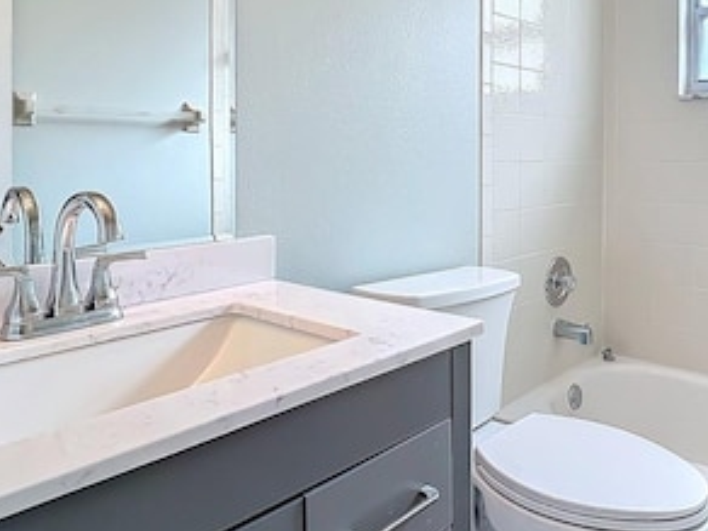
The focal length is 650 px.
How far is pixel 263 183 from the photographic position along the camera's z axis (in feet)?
4.49

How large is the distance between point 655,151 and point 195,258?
1.71 m

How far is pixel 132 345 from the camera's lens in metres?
1.08

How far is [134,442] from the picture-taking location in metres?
0.67

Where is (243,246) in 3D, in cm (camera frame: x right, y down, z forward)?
(-20, -5, 134)

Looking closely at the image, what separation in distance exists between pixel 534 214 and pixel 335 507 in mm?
1441

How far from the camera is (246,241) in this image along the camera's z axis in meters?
1.34

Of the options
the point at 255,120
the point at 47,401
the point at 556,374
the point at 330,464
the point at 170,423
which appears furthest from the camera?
the point at 556,374

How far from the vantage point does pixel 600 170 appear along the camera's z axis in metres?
2.34

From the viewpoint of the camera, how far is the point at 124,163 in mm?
1199

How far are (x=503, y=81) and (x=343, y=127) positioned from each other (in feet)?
2.19

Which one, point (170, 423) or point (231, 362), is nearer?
point (170, 423)

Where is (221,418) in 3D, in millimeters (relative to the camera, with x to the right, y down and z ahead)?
(-118, 141, 712)

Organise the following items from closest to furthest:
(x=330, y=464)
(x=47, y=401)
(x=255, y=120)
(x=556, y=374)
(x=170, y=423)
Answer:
1. (x=170, y=423)
2. (x=330, y=464)
3. (x=47, y=401)
4. (x=255, y=120)
5. (x=556, y=374)

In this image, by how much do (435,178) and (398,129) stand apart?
0.62ft

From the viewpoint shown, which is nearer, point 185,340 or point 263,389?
point 263,389

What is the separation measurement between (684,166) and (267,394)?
1.93m

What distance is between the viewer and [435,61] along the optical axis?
5.42ft

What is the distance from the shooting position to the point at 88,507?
0.65 meters

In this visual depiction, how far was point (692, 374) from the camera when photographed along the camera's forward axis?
218cm

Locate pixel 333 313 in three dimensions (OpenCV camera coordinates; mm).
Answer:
(-21, 69, 1100)

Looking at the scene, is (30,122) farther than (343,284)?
No

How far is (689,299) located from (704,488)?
1121mm
